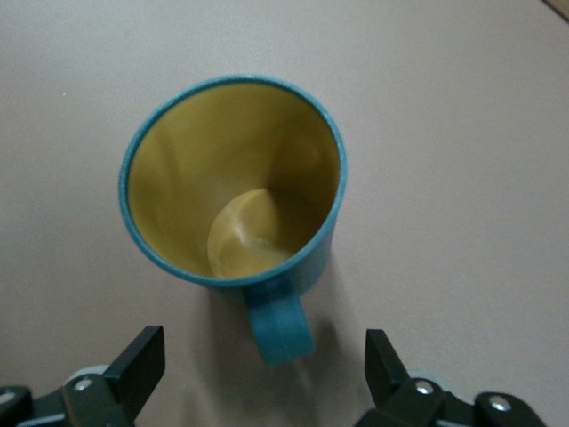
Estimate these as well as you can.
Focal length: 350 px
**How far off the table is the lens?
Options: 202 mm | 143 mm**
202 mm

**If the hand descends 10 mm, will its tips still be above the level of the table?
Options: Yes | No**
Yes

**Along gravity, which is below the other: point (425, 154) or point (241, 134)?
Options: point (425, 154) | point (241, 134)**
point (425, 154)

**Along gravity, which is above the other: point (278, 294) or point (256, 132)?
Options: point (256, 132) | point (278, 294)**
point (278, 294)

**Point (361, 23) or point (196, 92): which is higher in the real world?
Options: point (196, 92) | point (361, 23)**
point (196, 92)

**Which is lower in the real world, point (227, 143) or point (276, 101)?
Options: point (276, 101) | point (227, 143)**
point (227, 143)

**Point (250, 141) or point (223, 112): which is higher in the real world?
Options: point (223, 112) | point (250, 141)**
point (223, 112)

